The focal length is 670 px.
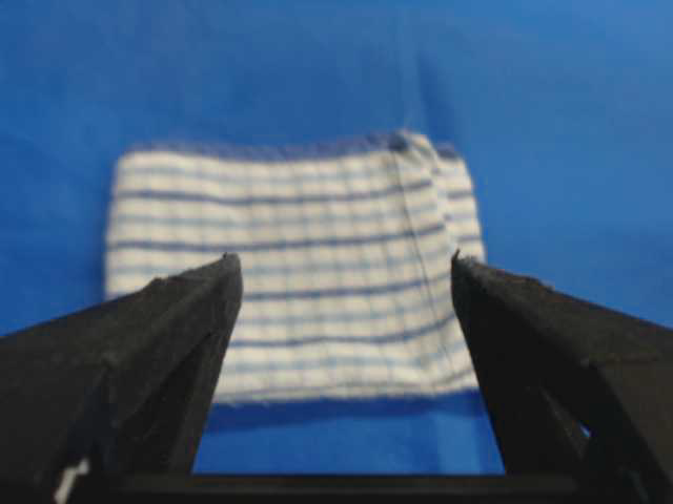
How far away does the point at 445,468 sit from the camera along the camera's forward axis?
11.70 inches

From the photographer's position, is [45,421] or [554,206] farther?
[554,206]

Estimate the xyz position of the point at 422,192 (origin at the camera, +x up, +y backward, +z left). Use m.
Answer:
(0.030, -0.362, -0.053)

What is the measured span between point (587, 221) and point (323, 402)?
17.6cm

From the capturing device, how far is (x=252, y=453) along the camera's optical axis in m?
0.299

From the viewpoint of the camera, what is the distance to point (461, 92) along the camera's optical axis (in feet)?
1.334

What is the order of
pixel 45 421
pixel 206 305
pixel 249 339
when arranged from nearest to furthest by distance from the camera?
pixel 45 421 < pixel 206 305 < pixel 249 339

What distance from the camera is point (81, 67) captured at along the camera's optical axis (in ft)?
1.346

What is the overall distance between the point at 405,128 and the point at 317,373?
6.29 inches

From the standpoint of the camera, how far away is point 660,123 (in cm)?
39.8

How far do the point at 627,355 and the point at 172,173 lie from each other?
0.996 ft

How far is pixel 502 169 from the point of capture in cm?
37.9

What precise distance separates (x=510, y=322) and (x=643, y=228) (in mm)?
285

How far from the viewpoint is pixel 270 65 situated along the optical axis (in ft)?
1.359

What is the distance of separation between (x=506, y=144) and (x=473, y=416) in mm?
163

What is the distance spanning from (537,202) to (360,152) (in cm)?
10.2

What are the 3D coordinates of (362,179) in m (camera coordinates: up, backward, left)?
(0.038, -0.369, -0.021)

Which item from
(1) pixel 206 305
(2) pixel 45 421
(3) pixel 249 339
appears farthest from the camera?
(3) pixel 249 339

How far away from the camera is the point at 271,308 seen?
0.330 m

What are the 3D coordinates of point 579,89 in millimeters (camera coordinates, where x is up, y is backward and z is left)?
(97, -410, -157)

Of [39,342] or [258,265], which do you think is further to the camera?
[258,265]

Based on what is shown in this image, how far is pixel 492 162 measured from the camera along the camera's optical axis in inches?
15.02
